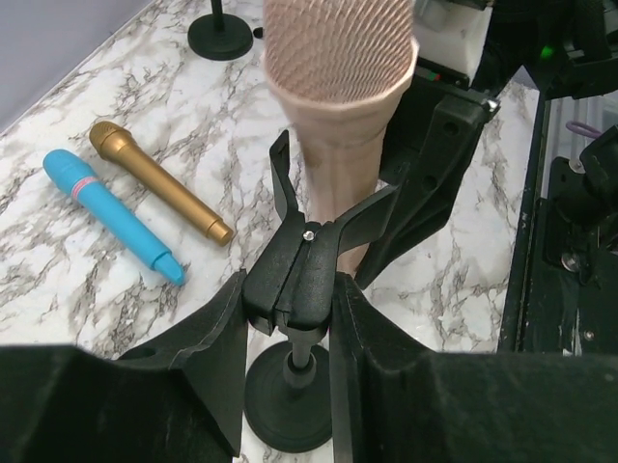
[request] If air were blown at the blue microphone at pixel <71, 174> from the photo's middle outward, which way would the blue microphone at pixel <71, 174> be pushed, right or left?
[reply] left
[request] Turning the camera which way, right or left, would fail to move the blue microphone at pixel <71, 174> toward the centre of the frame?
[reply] right
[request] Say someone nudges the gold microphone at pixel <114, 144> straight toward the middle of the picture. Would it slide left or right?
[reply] right
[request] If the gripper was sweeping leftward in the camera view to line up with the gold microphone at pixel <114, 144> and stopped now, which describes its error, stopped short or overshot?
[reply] stopped short
